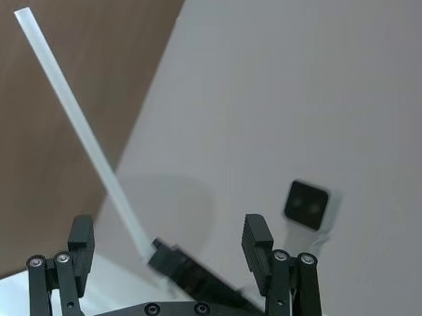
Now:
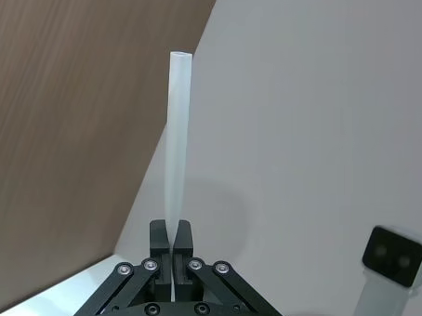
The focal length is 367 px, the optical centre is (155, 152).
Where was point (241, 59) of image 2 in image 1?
[203, 60]
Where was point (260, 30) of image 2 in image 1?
[220, 33]
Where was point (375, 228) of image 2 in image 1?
[294, 182]
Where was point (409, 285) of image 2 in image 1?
[318, 228]
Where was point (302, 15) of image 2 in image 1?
[257, 19]
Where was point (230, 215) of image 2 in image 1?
[195, 207]
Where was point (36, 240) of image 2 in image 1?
[1, 221]
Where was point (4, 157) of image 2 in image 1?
out of view
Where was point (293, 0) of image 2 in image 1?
[248, 6]
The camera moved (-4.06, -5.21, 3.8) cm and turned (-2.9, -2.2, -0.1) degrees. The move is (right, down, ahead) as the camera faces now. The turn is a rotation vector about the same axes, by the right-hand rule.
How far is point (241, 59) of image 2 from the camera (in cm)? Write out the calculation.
Same point in image 1: (203, 60)
Lens distortion: small
Without the rotation = (203, 60) rotated by (2.9, 2.2, 0.1) degrees = (218, 39)
Parallax in x = 218 - 241 = -23 px
Pixels from centre = 218 - 155 = 63 px
Depth = (focal length * move right - pixels from centre * move ahead) / parallax = (367 * (-4.06) - 63 * 3.8) / (-23) = (-1490.02 - 239.4) / (-23) = -1729.42 / (-23) = 75.2 cm
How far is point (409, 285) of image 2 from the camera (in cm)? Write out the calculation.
Same point in image 1: (318, 228)
Lens distortion: small
Without the rotation = (318, 228) rotated by (2.9, 2.2, 0.1) degrees = (333, 210)
Parallax in x = 333 - 409 = -76 px
Pixels from centre = 333 - 155 = 178 px
Depth = (focal length * move right - pixels from centre * move ahead) / parallax = (367 * (-4.06) - 178 * 3.8) / (-76) = (-1490.02 - 676.4) / (-76) = -2166.42 / (-76) = 28.5 cm
